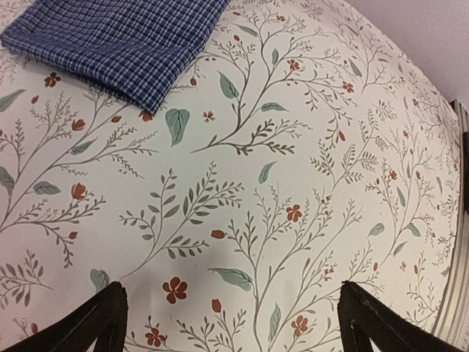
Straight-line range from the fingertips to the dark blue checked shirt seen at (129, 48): 20.5 centimetres.
